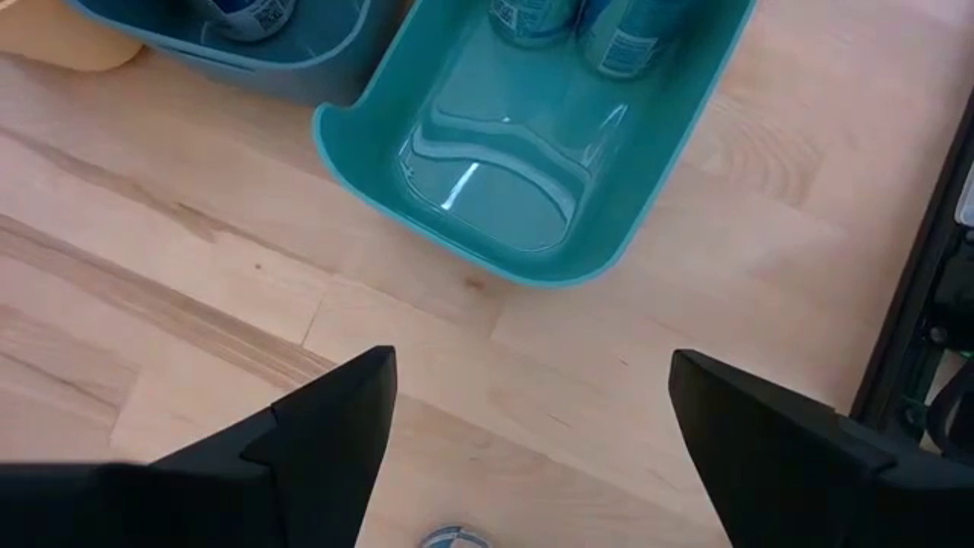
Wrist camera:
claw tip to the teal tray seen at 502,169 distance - 194 millimeters
